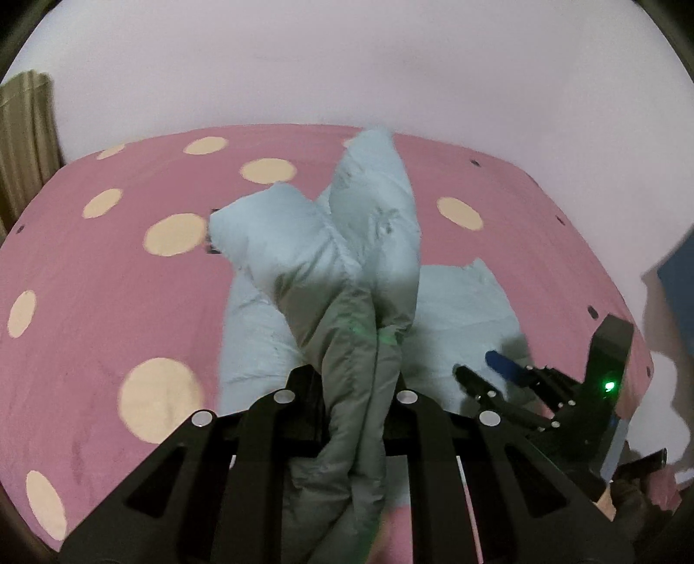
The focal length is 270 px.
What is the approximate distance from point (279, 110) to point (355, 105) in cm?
21.4

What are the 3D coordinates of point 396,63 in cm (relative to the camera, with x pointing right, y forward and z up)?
(13.8, 54.8, 59.6)

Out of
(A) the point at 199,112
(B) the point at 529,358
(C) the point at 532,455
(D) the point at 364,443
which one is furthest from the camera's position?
(A) the point at 199,112

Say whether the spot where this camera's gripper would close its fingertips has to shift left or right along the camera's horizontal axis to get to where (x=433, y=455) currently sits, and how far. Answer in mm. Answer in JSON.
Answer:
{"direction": "right", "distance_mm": 21}

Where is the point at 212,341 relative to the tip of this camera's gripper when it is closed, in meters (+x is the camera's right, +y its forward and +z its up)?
(-0.147, 0.130, -0.033)

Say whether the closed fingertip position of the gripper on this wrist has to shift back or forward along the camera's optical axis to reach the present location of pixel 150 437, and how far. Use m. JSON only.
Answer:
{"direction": "forward", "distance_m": 0.039}

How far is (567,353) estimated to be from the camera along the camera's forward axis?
0.318 meters

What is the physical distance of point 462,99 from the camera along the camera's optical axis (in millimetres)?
646

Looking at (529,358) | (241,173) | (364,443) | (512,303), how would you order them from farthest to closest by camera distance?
(241,173), (512,303), (529,358), (364,443)

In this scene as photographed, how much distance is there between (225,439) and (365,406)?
4.4 centimetres

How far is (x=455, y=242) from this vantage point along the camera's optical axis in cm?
43.1

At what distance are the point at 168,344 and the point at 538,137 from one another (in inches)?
50.46

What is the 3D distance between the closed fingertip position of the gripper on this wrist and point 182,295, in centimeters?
25.3

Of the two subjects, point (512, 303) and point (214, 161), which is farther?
point (214, 161)

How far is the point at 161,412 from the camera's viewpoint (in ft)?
0.623

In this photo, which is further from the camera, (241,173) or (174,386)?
(241,173)

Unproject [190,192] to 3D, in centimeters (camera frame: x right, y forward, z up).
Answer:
(-28.3, 40.4, 15.8)

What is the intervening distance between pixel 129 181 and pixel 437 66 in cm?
85.2

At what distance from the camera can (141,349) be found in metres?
0.225

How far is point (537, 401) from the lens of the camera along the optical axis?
0.245m

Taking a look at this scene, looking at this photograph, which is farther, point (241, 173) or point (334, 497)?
point (241, 173)

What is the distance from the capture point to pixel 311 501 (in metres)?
0.062

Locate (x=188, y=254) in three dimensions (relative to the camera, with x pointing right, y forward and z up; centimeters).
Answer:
(-22.1, 32.4, 3.5)

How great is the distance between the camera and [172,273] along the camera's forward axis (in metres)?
0.298

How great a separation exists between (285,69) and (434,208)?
0.527 meters

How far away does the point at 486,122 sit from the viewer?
2.343ft

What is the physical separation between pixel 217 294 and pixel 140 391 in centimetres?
15.2
